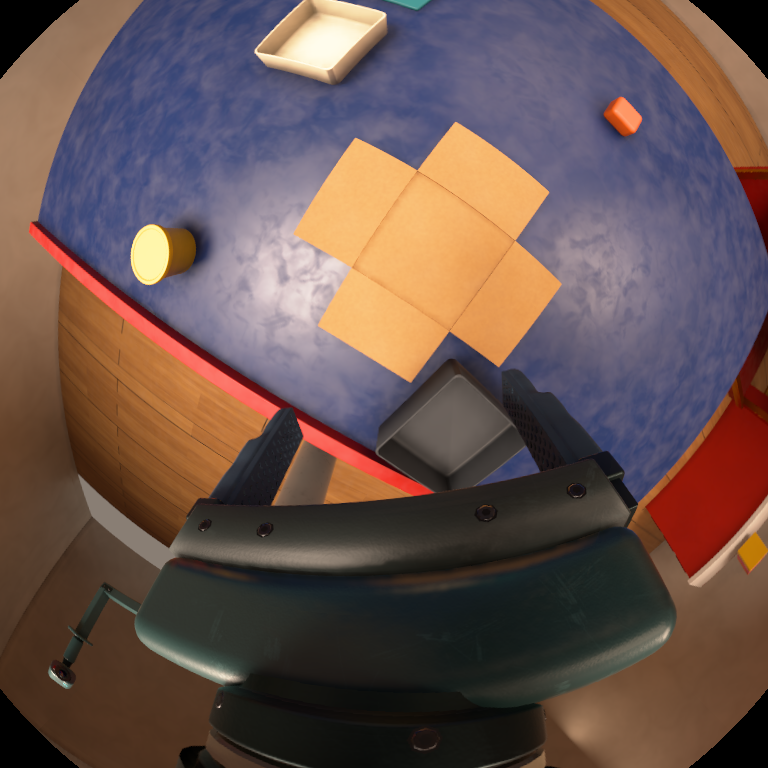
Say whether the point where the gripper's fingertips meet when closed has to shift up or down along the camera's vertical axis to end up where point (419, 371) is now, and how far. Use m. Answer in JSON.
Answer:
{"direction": "up", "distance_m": 0.029}

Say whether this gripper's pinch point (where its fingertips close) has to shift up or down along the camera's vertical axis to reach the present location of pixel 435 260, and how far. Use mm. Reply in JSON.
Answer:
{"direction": "up", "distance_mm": 165}

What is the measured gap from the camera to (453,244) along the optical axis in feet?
1.088

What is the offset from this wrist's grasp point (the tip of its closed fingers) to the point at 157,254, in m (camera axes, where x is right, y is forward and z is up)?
(-0.306, 0.131, 0.183)

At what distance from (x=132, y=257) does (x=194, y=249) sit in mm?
98

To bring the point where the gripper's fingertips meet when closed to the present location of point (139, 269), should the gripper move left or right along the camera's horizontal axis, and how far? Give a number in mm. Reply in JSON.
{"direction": "left", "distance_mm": 348}

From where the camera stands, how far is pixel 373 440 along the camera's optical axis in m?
0.464

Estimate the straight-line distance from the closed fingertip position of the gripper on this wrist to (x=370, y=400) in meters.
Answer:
0.283

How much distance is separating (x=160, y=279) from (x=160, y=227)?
0.071 metres

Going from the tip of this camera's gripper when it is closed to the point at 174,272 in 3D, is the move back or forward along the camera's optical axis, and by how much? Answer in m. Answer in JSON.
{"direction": "forward", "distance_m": 0.173}

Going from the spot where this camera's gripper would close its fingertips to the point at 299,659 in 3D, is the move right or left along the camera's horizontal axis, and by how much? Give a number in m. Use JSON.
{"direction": "left", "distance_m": 0.020}

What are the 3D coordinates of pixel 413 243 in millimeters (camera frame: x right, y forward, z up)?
(36, 335, 173)

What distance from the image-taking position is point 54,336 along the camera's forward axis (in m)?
1.252

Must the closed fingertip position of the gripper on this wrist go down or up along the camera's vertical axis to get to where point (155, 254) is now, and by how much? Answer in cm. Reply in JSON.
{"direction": "up", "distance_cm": 18.4}

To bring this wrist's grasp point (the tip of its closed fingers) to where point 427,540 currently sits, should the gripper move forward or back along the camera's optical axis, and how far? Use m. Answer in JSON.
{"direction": "back", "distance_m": 0.101}

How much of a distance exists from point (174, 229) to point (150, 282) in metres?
0.082

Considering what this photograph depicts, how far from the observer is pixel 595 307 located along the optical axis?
1.145ft

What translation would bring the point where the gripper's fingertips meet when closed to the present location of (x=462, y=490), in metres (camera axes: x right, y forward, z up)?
(0.011, -0.091, -0.012)

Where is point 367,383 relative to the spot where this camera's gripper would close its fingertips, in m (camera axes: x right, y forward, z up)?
(-0.030, 0.270, 0.012)

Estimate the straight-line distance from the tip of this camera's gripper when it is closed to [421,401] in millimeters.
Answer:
227
